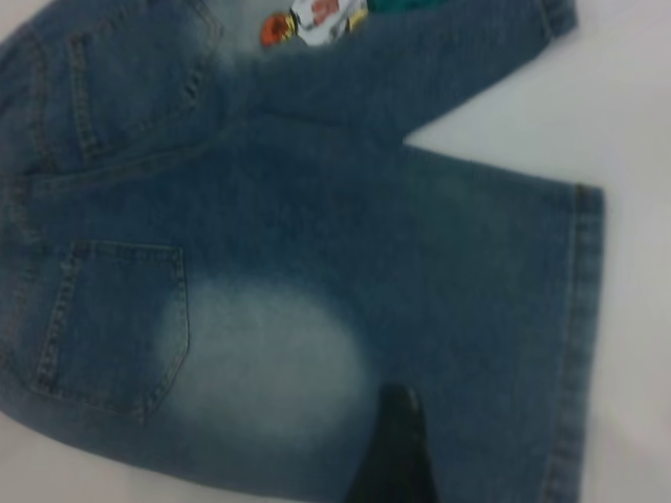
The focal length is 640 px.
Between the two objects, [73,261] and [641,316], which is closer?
[641,316]

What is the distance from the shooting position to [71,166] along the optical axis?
0.52 metres

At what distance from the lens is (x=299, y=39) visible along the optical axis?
0.46 metres

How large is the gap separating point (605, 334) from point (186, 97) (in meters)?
0.34

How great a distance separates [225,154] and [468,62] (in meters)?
0.18

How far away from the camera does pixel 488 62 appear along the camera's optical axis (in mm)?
397

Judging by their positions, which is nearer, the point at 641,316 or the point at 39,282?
the point at 641,316

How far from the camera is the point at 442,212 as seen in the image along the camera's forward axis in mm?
383

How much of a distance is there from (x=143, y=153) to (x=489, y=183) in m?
0.26

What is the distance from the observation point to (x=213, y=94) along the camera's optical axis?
0.48m

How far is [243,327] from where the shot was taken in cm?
41.4

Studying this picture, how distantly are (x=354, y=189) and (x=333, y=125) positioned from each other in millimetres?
52

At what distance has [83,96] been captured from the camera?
1.746 ft

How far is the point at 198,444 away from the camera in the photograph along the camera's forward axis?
408mm

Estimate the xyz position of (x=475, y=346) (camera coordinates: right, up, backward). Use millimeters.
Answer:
(81, -49, -355)

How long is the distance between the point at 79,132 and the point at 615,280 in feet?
1.36

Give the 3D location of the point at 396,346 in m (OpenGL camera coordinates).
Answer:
(0.039, -0.052, -0.372)

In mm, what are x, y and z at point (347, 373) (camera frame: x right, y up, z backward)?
(11, -69, -380)

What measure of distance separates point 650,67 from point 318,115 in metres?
0.20

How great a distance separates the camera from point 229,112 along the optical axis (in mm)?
468
